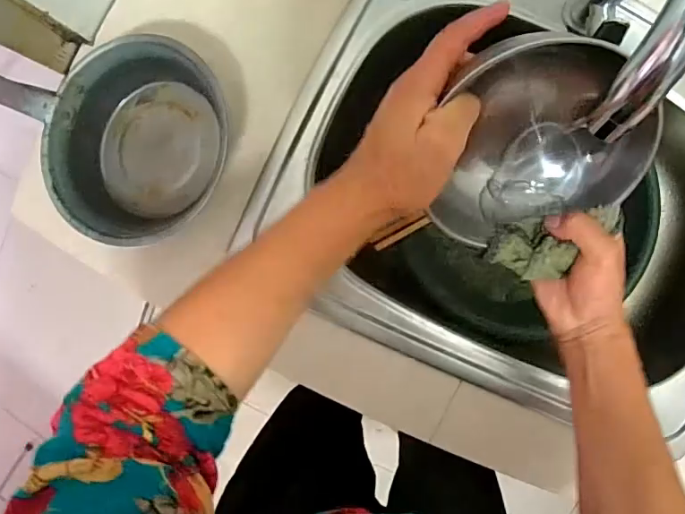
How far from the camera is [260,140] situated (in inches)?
18.84

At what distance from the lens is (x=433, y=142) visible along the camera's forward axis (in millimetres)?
278

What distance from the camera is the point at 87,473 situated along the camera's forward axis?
0.227 meters

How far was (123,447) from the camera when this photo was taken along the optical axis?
0.830 ft

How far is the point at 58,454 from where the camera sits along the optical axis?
236mm

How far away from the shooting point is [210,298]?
0.917 feet

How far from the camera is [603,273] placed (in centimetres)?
34.8

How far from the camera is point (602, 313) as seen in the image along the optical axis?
35.8 centimetres
